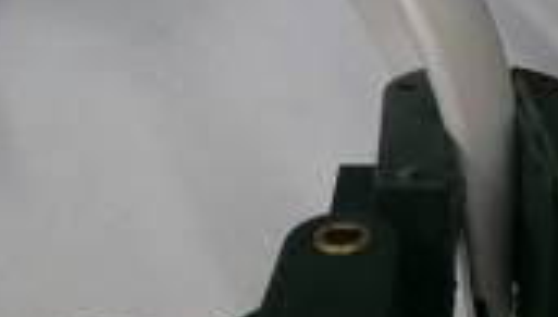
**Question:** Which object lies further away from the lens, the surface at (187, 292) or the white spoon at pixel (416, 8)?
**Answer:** surface at (187, 292)

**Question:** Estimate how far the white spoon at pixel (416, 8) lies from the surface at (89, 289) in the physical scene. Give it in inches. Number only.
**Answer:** 5.2

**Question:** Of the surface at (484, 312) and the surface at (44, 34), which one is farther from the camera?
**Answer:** surface at (44, 34)

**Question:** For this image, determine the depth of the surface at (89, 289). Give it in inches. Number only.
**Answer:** 7.5

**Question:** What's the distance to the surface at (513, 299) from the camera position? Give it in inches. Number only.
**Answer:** 3.4

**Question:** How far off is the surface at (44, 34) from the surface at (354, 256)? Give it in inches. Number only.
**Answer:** 7.7

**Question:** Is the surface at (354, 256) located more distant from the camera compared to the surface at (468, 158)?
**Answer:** no

